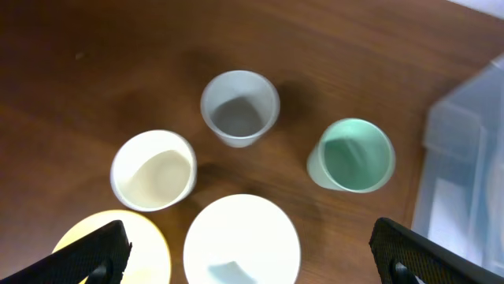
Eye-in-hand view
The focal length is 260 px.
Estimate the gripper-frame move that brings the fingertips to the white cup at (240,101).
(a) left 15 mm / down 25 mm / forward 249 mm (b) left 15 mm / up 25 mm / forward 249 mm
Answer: a
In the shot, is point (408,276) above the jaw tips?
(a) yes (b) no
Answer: b
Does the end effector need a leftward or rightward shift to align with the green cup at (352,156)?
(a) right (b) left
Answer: a
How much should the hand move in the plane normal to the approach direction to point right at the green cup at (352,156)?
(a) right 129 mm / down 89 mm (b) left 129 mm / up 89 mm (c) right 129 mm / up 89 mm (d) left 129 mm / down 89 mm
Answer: a
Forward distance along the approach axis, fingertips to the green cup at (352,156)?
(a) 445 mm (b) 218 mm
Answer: b
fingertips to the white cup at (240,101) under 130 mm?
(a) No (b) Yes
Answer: a
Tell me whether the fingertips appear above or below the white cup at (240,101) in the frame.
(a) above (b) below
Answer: b
